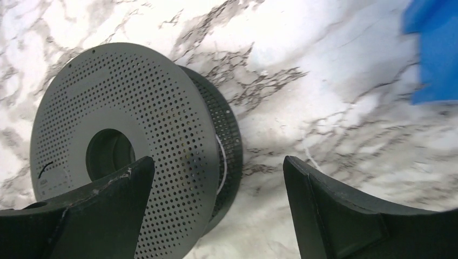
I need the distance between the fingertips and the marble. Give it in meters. Approx. 0.124m
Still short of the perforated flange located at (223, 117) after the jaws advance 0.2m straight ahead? No
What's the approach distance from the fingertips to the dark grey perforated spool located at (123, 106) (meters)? Approx. 0.057m
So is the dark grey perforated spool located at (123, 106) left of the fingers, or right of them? Left
